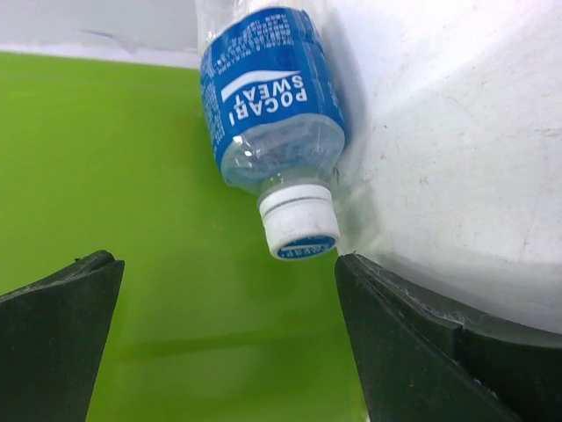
Input: Regarding the picture, is the plastic bottle down or up from the cap near (297,211)?
Output: Up.
Input: Quick one: the cap near (297,211) wider than 0.017 m?
Output: Yes.
